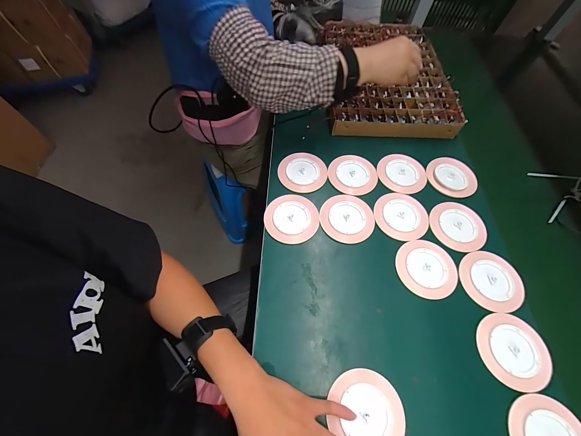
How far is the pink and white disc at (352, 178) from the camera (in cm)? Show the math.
Endpoints: (327, 175), (377, 175)
True size ≈ 10.4 cm
Apparent size = 377 - 327 = 50 px
Focal length ≈ 250 px
Distance = focal length × true size / apparent size = 250 × 10.4 / 50 = 52.0 cm
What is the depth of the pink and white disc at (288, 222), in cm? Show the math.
Endpoints: (263, 219), (319, 219)
True size ≈ 10.4 cm
Apparent size = 319 - 263 = 56 px
Distance = focal length × true size / apparent size = 250 × 10.4 / 56 = 46.4 cm
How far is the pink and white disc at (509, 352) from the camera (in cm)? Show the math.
Endpoints: (481, 320), (547, 386)
True size ≈ 13.9 cm
Apparent size = √((547 - 481)² + (386 - 320)²) = 93 px
Distance = focal length × true size / apparent size = 250 × 13.9 / 93 = 37.4 cm
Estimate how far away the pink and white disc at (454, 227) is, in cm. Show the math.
Endpoints: (429, 226), (485, 226)
True size ≈ 10.4 cm
Apparent size = 485 - 429 = 56 px
Distance = focal length × true size / apparent size = 250 × 10.4 / 56 = 46.4 cm
